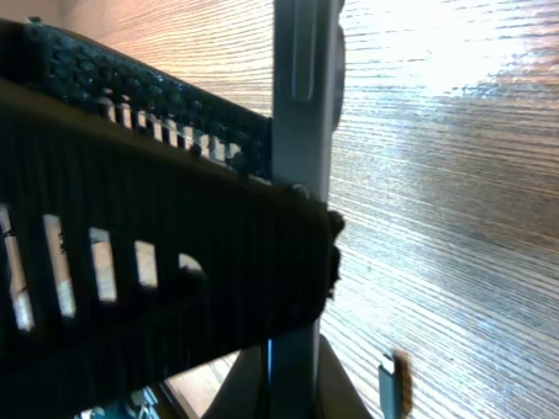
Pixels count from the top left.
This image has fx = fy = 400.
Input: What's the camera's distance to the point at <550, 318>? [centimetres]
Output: 12.8
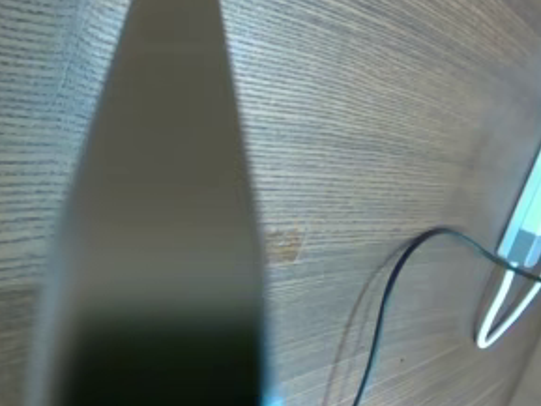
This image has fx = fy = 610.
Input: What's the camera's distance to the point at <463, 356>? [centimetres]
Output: 61.8
